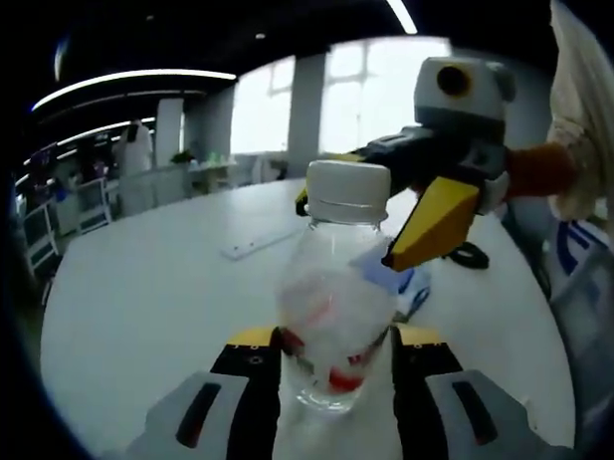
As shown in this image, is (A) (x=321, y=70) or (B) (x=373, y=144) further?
(A) (x=321, y=70)

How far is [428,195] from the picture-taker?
84mm

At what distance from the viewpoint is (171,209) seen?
66.3cm

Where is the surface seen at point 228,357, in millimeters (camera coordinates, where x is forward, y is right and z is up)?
(76, -36, -55)

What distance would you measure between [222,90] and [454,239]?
5429 mm

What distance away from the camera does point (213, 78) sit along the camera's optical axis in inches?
141.12

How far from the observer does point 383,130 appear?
2.268m

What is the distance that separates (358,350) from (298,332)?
2.8cm

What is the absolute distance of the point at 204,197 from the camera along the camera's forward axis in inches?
32.14

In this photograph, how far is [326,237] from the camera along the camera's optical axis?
3.00 inches

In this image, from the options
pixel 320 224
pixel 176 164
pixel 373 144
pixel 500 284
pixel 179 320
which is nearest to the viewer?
pixel 320 224

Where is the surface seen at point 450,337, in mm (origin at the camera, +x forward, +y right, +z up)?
(184, 167, -127)

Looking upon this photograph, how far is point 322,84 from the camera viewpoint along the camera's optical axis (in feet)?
8.344

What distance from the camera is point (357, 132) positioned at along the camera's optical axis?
248.2 cm

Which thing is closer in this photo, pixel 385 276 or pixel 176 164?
pixel 385 276

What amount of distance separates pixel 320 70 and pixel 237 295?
3317 millimetres

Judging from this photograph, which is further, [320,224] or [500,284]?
[500,284]

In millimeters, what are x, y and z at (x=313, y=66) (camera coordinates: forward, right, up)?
(2524, 24, 2499)

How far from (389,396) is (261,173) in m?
3.132

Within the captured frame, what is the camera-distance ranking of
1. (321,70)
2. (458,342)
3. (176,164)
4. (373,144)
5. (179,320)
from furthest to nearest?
(321,70)
(176,164)
(179,320)
(458,342)
(373,144)

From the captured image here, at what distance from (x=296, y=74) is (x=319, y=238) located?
12.031ft

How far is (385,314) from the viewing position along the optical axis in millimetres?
82

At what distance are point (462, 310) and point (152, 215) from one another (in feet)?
2.861
